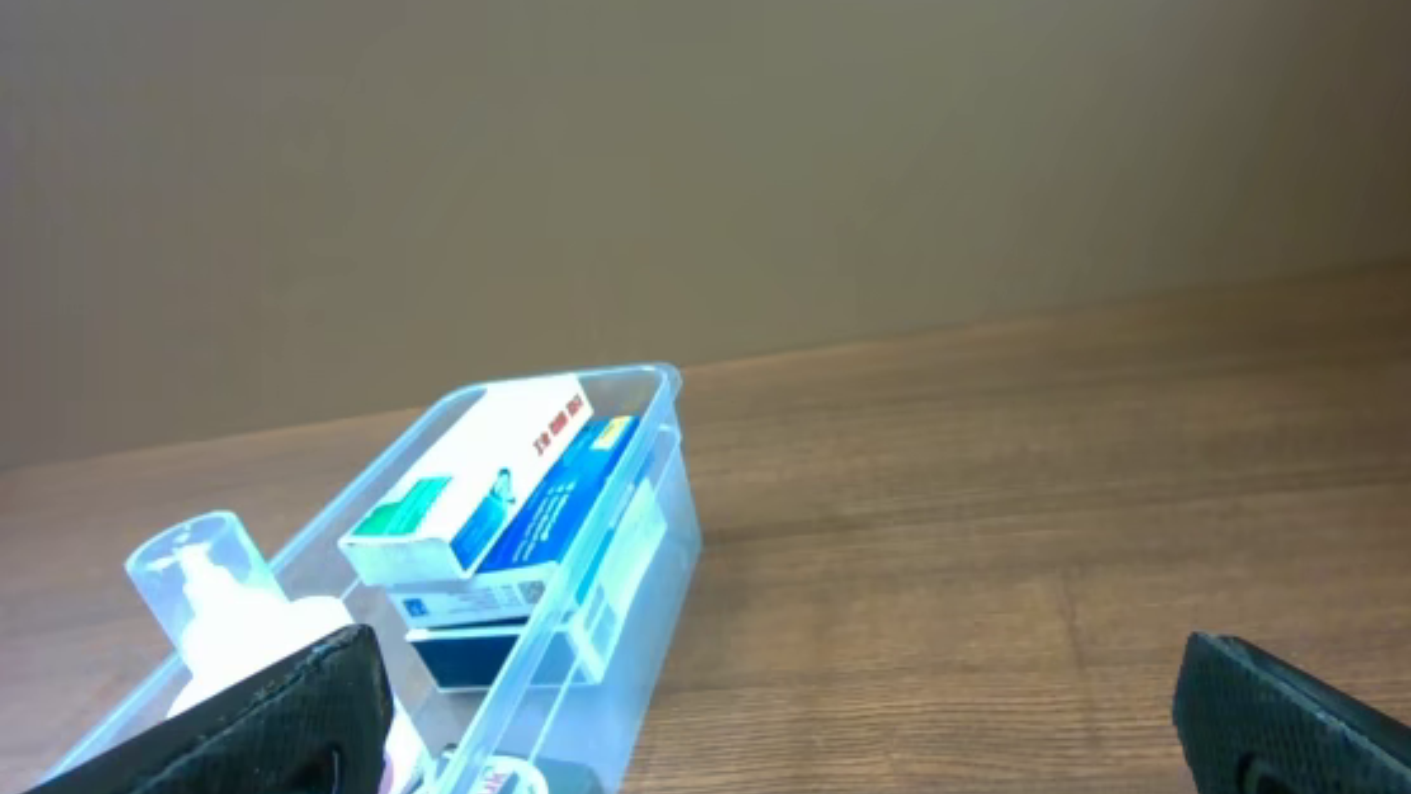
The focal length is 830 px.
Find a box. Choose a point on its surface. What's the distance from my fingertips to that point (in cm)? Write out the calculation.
Where the fingertips would meet: pixel (802, 669), depth ≈ 9.5 cm
Box: pixel (425, 533), depth ≈ 30.5 cm
Forward = object depth − fingertip depth = 30.5 − 9.5 = 21.0 cm
Right of the fingertips ≈ -14.1 cm
Down from the fingertips ≈ 2.7 cm
Distance = √(forward² + right² + down²) = √(21.0² + (-14.1)² + 2.7²) = 25.4 cm
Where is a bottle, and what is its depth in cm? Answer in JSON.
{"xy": [229, 615], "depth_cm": 23.8}
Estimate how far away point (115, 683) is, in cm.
42.2
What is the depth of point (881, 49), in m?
0.534
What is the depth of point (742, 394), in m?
0.586
